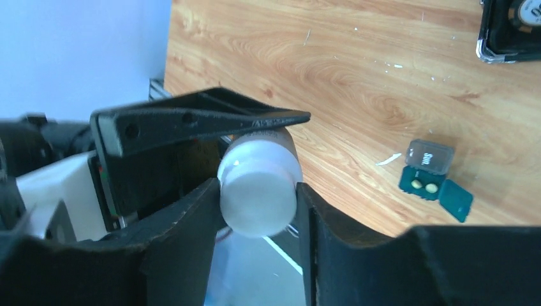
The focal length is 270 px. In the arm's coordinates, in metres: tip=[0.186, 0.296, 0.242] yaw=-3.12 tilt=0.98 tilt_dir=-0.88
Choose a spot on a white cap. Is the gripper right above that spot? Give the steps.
White cap: pixel (258, 197)
Going straight down, the gripper lands at: (400, 142)
Gap right in the image ≈ 0.012 m (measured parallel to the ground, though from here the point appears left of the landing spot)
Gap up in the image ≈ -0.002 m
Image right, in the arm's axes = (cos(yaw), sin(yaw)) = (cos(-3.12), sin(-3.12)) = (-1.000, -0.022)
Image up, in the arm's axes = (-sin(yaw), cos(yaw)) = (0.022, -1.000)
Move = gap right * image right + gap up * image up = 0.012 * (-1.000, -0.022) + (-0.002) * (0.022, -1.000) = (-0.012, 0.002) m
Goal = tip + move = (0.186, 0.296) + (-0.012, 0.002) = (0.174, 0.298) m
Length of the move = sqrt((-0.012)^2 + 0.002^2) = 0.012 m
Lined up (within 0.02 m)? 0.012 < 0.02, so yes
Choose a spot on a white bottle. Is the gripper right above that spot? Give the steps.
White bottle: pixel (259, 172)
Going straight down, the gripper lands at: (400, 142)
Gap right in the image ≈ 0.013 m (measured parallel to the ground, though from here the point appears left of the landing spot)
Gap up in the image ≈ 0.011 m (measured parallel to the ground, though from here the point appears below the landing spot)
Image right, in the arm's axes = (cos(yaw), sin(yaw)) = (cos(-3.12), sin(-3.12)) = (-1.000, -0.022)
Image up, in the arm's axes = (-sin(yaw), cos(yaw)) = (0.022, -1.000)
Move = gap right * image right + gap up * image up = 0.013 * (-1.000, -0.022) + 0.011 * (0.022, -1.000) = (-0.013, -0.011) m
Goal = tip + move = (0.186, 0.296) + (-0.013, -0.011) = (0.173, 0.285) m
Length of the move = sqrt((-0.013)^2 + (-0.011)^2) = 0.017 m
Lined up (within 0.02 m)? 0.017 < 0.02, so yes
